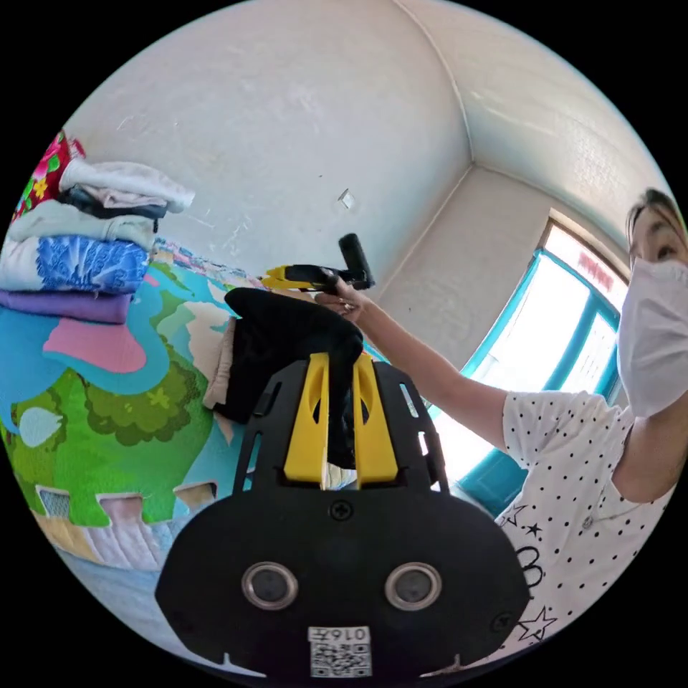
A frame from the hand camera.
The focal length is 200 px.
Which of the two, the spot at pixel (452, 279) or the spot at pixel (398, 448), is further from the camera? Measured from the camera, the farther of the spot at pixel (452, 279) and the spot at pixel (398, 448) is the spot at pixel (452, 279).
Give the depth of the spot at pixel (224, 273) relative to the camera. The distance from the camera to the spot at pixel (224, 273) comes out to 94.7cm.
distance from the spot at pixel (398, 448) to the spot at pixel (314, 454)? The real-world distance between the spot at pixel (398, 448) and the spot at pixel (314, 454) is approximately 3.1cm.
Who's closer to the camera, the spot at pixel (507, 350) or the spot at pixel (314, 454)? Weighing the spot at pixel (507, 350) against the spot at pixel (314, 454) for camera distance, the nearer is the spot at pixel (314, 454).
